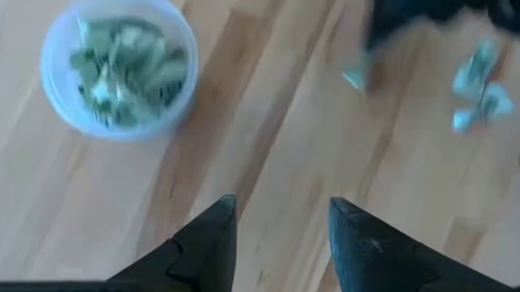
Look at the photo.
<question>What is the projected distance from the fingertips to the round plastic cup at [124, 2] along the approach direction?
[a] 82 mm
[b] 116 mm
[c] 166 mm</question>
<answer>[c] 166 mm</answer>
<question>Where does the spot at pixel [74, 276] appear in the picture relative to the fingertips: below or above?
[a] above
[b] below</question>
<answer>[b] below</answer>
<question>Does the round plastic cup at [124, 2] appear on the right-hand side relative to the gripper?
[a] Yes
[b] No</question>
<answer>[b] No</answer>
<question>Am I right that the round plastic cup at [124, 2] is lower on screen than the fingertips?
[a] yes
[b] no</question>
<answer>[b] no</answer>
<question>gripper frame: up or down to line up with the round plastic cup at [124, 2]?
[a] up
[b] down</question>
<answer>[a] up</answer>
